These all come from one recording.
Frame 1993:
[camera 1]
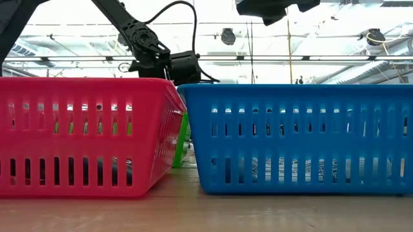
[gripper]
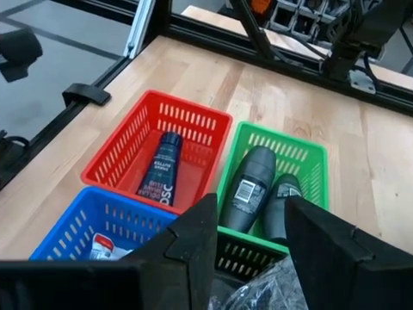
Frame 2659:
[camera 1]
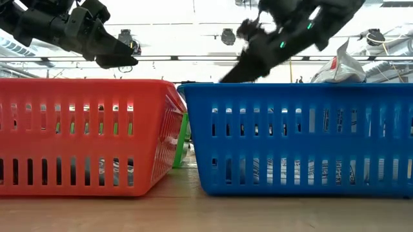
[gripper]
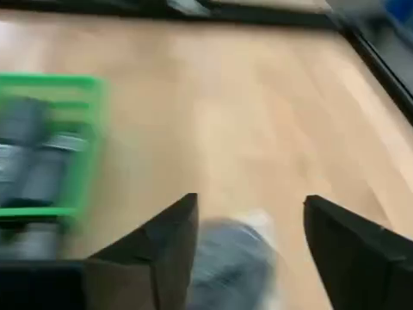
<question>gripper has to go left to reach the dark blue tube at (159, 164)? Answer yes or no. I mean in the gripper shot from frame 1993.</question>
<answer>yes</answer>
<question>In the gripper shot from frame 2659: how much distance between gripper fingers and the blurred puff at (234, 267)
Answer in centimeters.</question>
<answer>The gap is 13.4 cm.</answer>
